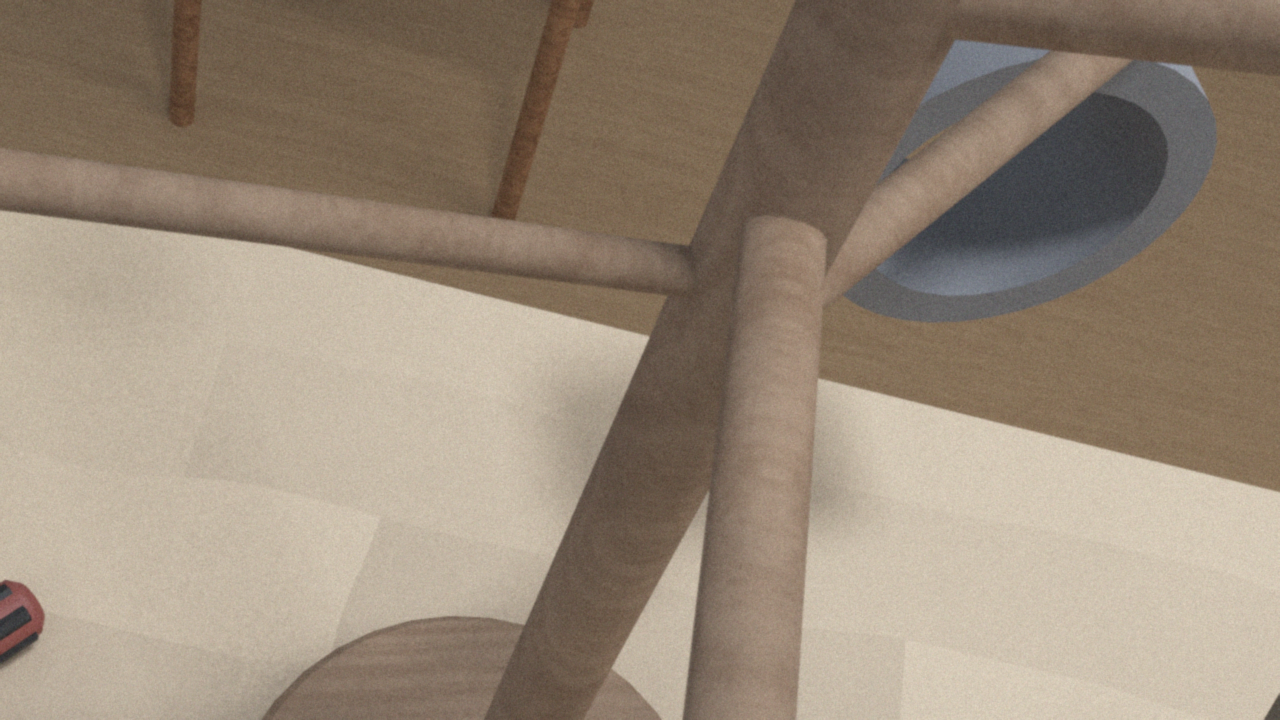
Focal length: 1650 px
Work out how far pixel (865, 114) is from pixel (975, 160). [metres]
=> 0.097 meters
How far away from the viewer does pixel (1183, 8) sit? [metres]
=> 0.204 meters
How much farther away does pixel (433, 622) sit than pixel (975, 160)? [metres]
=> 0.193 meters
What's the range from the camera to pixel (865, 114)? [metres]
=> 0.230 meters
